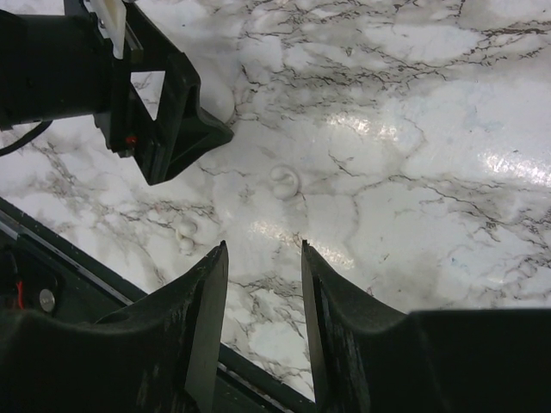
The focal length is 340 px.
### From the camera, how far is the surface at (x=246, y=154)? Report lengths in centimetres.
about 29.6 cm

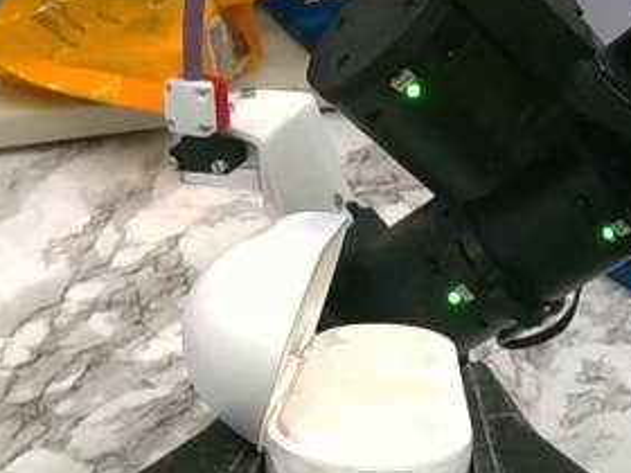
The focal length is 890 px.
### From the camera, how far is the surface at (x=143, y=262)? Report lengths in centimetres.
about 51.4 cm

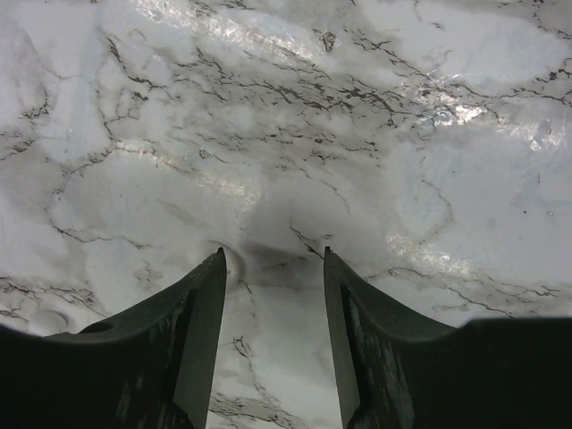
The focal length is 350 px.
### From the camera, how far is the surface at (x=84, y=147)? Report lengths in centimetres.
about 16.5 cm

